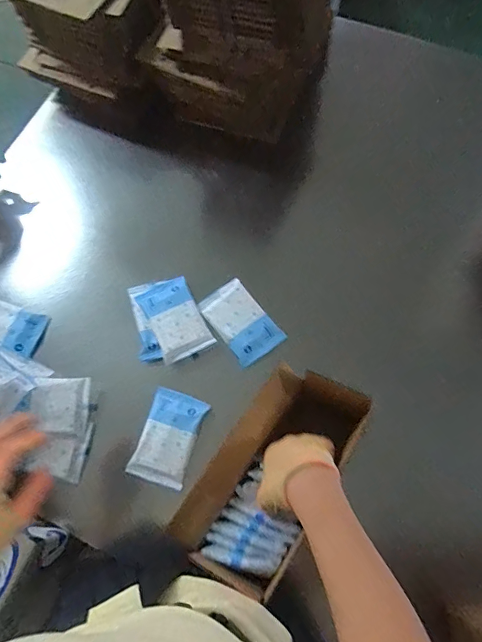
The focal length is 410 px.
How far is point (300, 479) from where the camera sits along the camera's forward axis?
1.339 ft

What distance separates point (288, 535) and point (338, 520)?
0.372 feet

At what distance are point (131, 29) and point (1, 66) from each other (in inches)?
60.85

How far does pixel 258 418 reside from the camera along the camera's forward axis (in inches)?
19.18

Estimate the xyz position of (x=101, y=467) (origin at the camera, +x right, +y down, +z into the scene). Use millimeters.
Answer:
(-263, 276, 778)

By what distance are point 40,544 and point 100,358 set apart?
0.292 metres

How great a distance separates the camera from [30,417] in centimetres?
44.7

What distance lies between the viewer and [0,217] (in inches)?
30.40

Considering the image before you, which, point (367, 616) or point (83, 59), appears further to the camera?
point (83, 59)

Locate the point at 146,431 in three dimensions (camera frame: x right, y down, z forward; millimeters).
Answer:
(-143, 166, 624)

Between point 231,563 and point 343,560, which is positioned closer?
point 343,560

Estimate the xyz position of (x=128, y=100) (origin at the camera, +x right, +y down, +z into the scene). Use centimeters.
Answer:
(-21.1, -41.3, 77.5)

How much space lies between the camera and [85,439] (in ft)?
2.038

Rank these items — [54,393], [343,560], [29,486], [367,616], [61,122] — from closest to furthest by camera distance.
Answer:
[367,616]
[343,560]
[29,486]
[54,393]
[61,122]

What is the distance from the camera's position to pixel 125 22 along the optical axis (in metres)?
0.666

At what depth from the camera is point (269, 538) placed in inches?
18.55

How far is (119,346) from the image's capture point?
728 millimetres

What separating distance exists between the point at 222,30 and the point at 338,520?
2.203ft

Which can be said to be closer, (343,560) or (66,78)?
(343,560)

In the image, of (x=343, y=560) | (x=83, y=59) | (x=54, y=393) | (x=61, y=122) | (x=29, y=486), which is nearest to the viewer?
(x=343, y=560)

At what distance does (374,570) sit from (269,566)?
0.482ft

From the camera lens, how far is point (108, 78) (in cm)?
75.7

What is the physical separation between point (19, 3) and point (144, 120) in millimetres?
257
